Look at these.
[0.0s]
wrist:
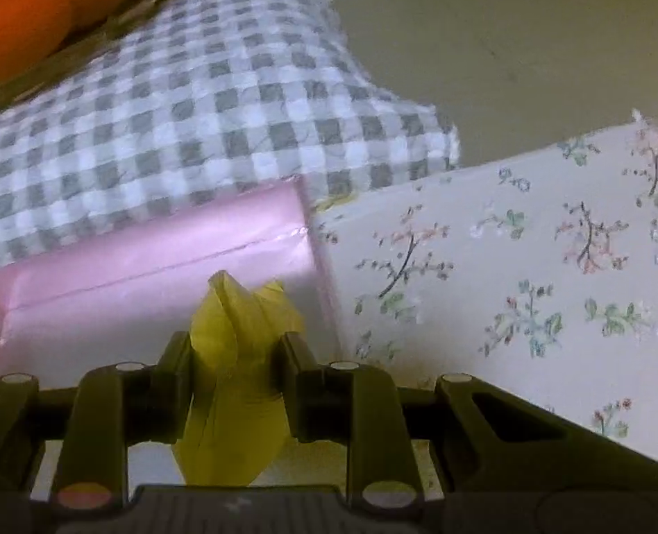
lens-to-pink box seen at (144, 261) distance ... 32.8 cm.
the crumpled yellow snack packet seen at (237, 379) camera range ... 12.3 cm.
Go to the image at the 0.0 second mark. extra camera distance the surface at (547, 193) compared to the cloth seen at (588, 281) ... 4.3 cm.
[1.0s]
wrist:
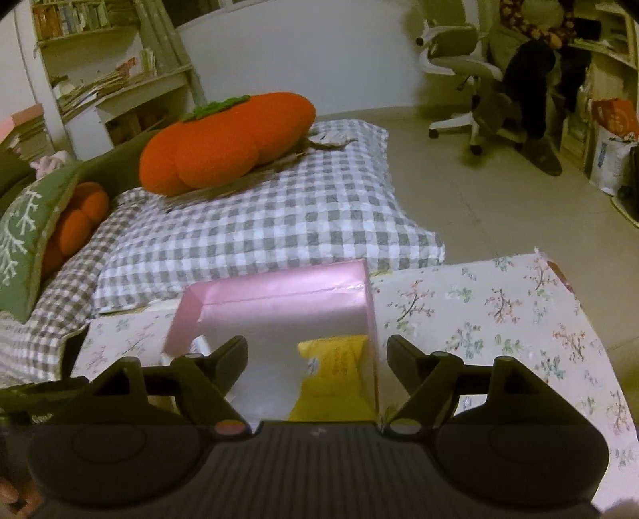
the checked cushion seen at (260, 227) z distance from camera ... 41.6 cm.
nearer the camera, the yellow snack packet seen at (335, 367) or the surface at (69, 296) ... The yellow snack packet seen at (335, 367).
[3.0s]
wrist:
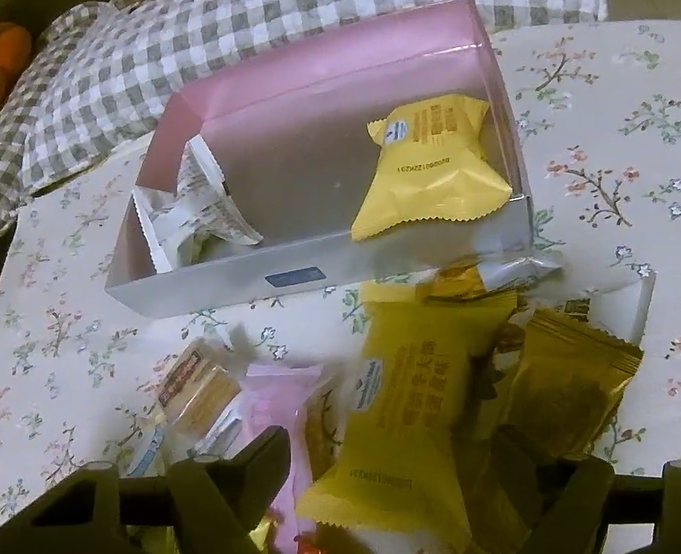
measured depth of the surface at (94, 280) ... 36.3 cm.
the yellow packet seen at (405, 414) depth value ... 17.3 cm.
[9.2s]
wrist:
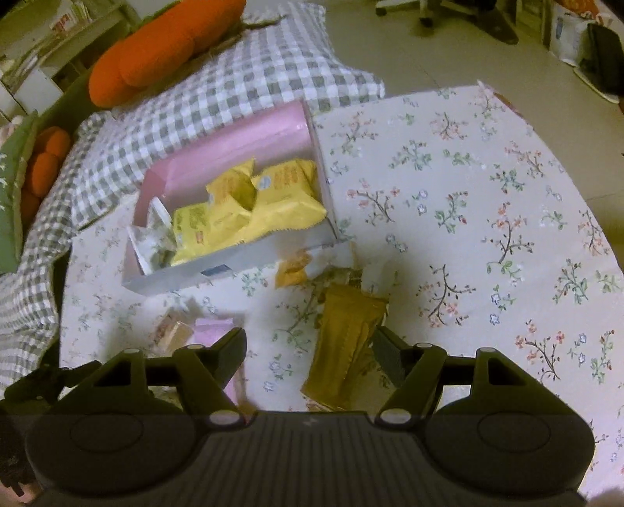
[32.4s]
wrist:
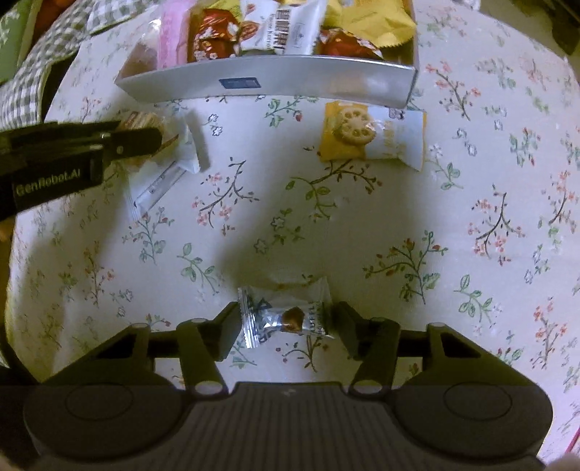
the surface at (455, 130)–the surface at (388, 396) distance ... 19.4 cm.
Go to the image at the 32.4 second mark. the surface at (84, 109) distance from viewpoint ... 23.8 cm.
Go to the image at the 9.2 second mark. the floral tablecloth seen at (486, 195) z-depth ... 25.0 cm.
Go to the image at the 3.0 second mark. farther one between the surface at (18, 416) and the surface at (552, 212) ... The surface at (18, 416).
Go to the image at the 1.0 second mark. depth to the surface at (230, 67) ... 166.2 cm.
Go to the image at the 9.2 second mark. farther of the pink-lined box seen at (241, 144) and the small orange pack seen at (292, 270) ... The pink-lined box.
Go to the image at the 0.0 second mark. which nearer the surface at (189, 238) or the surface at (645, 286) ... The surface at (645, 286).
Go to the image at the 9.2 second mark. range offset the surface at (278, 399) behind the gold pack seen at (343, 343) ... 4.2 cm.
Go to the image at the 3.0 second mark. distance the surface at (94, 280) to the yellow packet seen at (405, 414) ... 29.8 cm.
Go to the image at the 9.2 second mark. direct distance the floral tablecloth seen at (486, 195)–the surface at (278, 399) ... 28.0 cm.
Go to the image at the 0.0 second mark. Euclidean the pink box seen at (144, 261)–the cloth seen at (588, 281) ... 28.0 cm.
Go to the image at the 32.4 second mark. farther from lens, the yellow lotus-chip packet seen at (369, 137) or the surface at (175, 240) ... The surface at (175, 240).
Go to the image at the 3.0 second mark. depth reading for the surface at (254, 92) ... 38.4 cm.
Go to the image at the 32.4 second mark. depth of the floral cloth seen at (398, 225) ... 16.2 cm.
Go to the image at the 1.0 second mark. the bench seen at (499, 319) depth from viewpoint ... 30.2 cm.
